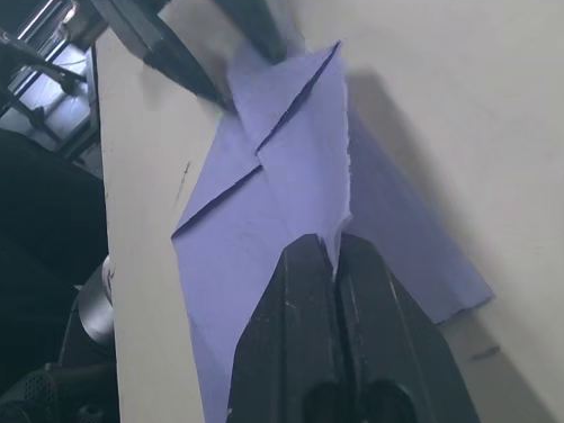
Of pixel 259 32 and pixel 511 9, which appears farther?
pixel 259 32

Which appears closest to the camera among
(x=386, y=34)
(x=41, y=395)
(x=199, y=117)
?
(x=386, y=34)

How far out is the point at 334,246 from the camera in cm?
8.8

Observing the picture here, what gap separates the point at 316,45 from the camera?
6.03 inches

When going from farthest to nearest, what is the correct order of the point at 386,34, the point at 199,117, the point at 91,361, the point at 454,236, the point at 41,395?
1. the point at 91,361
2. the point at 41,395
3. the point at 199,117
4. the point at 386,34
5. the point at 454,236

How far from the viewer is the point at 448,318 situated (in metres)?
0.095

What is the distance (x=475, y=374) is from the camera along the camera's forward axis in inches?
3.45

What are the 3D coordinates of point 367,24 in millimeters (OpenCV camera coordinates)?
(28, -62, 143)

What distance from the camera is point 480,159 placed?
0.341 ft

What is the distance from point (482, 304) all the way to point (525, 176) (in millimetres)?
30

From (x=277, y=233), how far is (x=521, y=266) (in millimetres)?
62

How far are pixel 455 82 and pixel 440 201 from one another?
0.114 ft

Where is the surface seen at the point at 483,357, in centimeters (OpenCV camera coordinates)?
(4.0, 2.9, 8.8)

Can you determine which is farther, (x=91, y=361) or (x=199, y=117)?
(x=91, y=361)

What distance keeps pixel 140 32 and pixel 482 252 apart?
0.432 feet

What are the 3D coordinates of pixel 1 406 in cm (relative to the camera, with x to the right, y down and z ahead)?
(-15.7, 11.0, 25.0)

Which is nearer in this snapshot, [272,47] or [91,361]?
[272,47]

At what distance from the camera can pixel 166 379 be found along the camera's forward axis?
0.443 feet

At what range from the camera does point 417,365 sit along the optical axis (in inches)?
2.44

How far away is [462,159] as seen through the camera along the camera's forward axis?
0.349 ft

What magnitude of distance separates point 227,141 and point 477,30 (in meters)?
0.087

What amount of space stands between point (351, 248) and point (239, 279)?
54mm

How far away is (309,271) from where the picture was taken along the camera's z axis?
78mm
